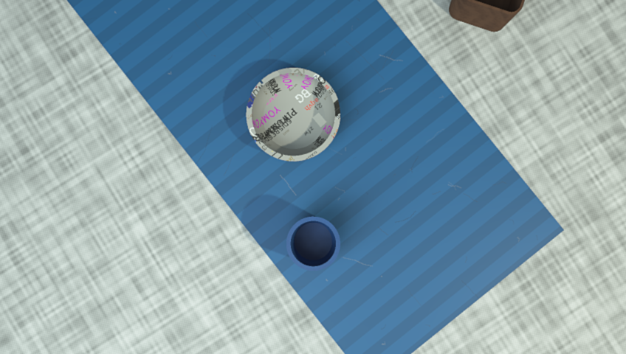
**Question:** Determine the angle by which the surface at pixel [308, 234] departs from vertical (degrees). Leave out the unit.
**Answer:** 90

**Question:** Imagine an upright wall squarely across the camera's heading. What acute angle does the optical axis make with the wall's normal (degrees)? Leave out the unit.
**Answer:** 87

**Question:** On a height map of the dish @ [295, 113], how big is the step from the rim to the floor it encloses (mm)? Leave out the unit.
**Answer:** 22

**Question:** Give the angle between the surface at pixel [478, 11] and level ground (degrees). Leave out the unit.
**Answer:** 90

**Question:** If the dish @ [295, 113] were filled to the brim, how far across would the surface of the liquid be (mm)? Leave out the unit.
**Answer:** 66

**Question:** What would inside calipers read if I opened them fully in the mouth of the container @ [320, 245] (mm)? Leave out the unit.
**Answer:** 34

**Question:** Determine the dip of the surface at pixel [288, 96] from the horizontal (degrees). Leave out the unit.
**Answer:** 0

